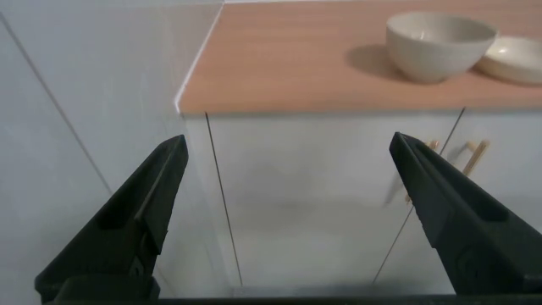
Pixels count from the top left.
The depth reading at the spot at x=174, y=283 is fifteen inches.
